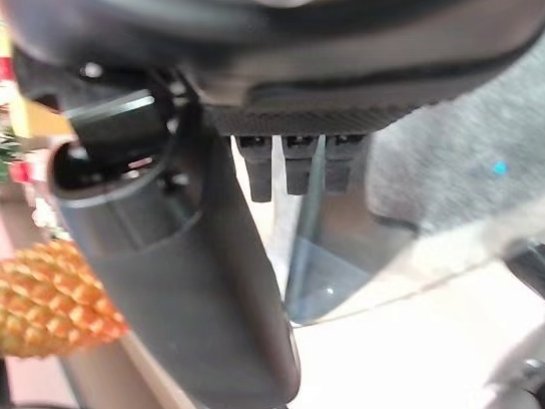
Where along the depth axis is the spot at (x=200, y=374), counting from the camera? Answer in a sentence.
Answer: The spot at (x=200, y=374) sits about 7.1 centimetres away.
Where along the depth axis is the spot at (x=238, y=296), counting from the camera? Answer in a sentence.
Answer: The spot at (x=238, y=296) sits about 6.4 centimetres away.
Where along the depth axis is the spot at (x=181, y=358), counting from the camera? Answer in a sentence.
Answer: The spot at (x=181, y=358) sits about 6.8 centimetres away.
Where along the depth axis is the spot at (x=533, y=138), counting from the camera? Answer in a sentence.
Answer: The spot at (x=533, y=138) sits about 20.7 centimetres away.
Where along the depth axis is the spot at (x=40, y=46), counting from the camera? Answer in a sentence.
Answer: The spot at (x=40, y=46) sits about 4.3 centimetres away.
